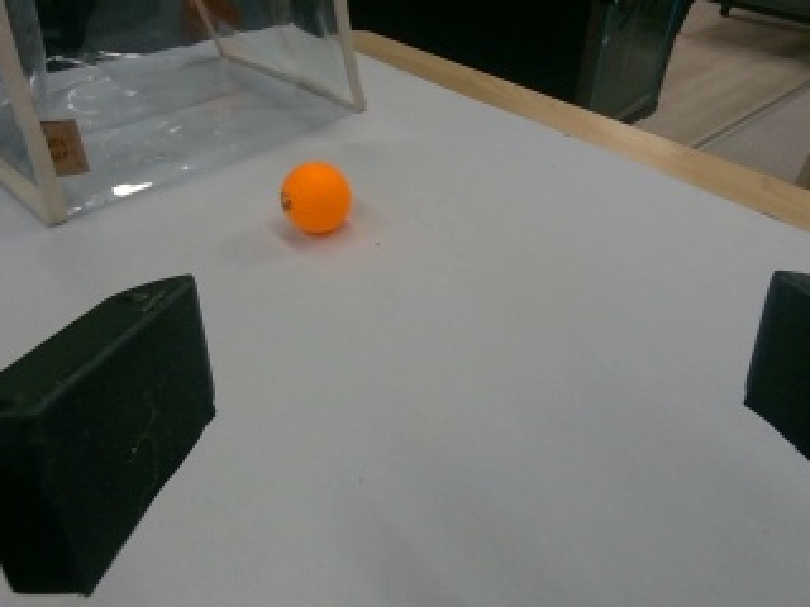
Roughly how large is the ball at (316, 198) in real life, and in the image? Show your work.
True size ≈ 4.1 cm
Edges: (316, 163), (316, 236)
Size in the image = 236 − 163 = 73 px
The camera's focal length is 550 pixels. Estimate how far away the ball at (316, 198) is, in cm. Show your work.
Distance = focal length × true size ÷ size in the image = 550 × 4.1 ÷ 73 = 30.9 cm
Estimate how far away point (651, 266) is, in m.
0.311
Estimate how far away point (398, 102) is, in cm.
47.8
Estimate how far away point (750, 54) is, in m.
2.682
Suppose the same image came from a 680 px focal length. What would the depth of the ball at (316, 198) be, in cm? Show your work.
Distance = focal length × true size ÷ size in the image = 680 × 4.1 ÷ 73 = 38.2 cm
